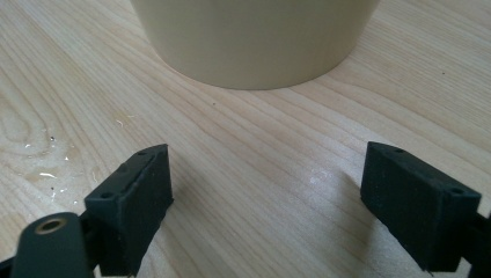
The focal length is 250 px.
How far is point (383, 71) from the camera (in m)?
0.135
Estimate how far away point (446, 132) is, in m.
0.116
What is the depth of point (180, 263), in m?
0.090
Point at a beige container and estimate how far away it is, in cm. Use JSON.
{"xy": [263, 44], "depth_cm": 10.4}
